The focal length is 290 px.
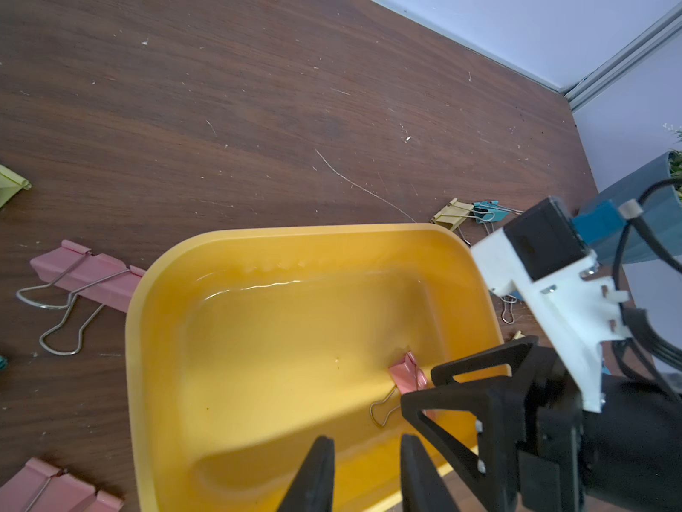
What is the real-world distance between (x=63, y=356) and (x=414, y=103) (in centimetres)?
41.2

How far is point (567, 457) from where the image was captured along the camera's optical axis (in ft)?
0.342

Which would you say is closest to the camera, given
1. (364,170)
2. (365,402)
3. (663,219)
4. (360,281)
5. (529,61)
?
(365,402)

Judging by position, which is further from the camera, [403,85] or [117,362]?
[403,85]

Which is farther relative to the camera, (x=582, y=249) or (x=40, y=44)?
(x=40, y=44)

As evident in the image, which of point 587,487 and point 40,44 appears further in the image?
point 40,44

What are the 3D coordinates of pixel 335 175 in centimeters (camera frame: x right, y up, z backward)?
(-0.4, 7.5, -29.9)

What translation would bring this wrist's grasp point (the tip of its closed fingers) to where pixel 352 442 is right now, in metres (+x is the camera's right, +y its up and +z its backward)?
(0.002, -0.081, -0.127)

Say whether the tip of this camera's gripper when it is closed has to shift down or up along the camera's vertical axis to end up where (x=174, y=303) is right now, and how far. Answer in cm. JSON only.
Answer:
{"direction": "up", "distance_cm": 2.9}

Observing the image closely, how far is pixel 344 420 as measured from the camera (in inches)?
8.74

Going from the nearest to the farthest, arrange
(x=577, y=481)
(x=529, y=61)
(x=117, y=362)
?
1. (x=577, y=481)
2. (x=117, y=362)
3. (x=529, y=61)

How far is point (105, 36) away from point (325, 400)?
0.320 meters

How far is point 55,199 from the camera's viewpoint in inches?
8.11

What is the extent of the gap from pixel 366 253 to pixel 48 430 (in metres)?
0.220

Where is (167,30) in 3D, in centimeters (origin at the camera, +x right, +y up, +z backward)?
(-15.0, 18.3, -27.7)

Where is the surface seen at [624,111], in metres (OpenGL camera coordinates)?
(0.533, 0.255, -0.514)

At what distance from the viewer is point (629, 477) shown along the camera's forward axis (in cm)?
10.4

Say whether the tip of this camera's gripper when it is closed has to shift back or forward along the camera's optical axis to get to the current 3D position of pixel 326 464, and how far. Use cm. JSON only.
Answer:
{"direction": "back", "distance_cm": 1.8}

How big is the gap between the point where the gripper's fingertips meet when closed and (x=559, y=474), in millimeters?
88

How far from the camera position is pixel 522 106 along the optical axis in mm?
503

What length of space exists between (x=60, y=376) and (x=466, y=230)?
0.378 meters

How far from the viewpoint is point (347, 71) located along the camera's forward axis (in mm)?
351

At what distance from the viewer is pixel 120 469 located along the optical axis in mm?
171

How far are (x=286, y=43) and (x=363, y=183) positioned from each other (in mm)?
163

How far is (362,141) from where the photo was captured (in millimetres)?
327

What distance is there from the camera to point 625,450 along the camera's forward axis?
107 millimetres

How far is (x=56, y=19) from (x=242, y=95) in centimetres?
12.9
